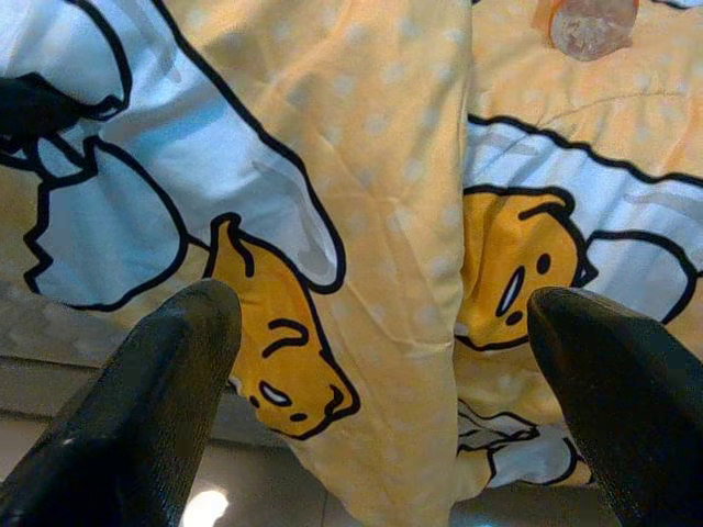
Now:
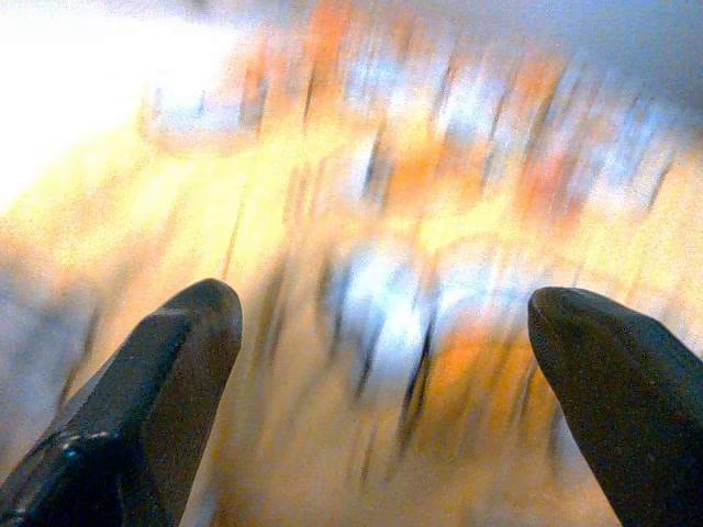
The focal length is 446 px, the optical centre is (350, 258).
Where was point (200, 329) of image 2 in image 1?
on the gripper
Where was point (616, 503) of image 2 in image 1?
on the gripper
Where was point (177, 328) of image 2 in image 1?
on the gripper
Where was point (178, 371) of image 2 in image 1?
on the gripper
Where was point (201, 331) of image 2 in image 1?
on the gripper
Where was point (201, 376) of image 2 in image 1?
on the gripper
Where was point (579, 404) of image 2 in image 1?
on the gripper
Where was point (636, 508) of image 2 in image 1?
on the gripper
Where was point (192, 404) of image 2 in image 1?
on the gripper
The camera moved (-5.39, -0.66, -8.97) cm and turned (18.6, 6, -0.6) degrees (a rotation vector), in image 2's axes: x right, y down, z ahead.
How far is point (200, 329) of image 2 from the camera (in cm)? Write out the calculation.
Match in image 1: it moves with the camera, so can't triangulate
Depth by eye ≈ 8.0 cm
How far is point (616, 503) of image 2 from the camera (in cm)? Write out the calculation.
Match in image 1: it moves with the camera, so can't triangulate
Depth by eye ≈ 7.7 cm
